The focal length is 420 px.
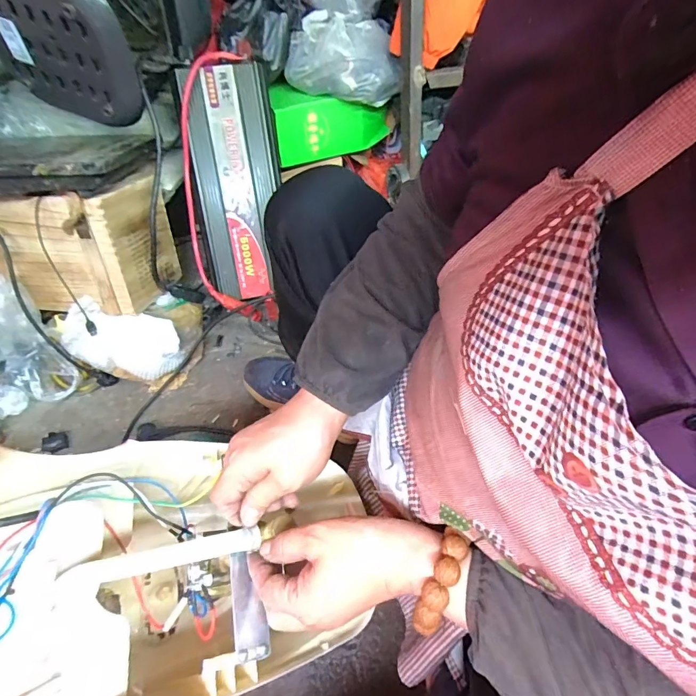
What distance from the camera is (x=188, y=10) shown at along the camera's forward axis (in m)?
0.885

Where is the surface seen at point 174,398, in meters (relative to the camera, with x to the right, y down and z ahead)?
(-0.357, 0.104, 0.874)

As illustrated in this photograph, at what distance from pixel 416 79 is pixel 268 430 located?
0.788m

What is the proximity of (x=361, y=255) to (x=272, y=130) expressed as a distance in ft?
2.079

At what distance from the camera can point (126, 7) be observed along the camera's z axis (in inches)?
31.20

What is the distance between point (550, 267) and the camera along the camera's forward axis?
188mm

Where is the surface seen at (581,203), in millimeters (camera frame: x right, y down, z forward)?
(98, -60, 178)

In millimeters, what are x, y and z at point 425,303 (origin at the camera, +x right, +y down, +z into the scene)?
(71, -41, 393)

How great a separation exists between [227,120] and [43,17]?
0.945ft

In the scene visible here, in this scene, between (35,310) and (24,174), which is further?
(35,310)

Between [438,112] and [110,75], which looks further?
[438,112]

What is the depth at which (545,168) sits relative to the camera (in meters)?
0.187

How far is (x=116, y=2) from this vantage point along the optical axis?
78.9 centimetres

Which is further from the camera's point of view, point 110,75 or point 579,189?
point 110,75

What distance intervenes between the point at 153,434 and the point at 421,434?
2.101 feet

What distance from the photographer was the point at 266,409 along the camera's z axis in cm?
86.9

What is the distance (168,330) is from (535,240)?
2.531 ft

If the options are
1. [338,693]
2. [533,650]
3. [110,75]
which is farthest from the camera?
[110,75]

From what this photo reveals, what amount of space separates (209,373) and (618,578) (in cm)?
83.6

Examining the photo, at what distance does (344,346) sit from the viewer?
37.6cm

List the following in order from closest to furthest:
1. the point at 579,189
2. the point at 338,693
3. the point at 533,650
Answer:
the point at 579,189
the point at 533,650
the point at 338,693

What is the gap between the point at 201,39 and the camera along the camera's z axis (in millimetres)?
960

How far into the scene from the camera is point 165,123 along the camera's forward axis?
895 millimetres
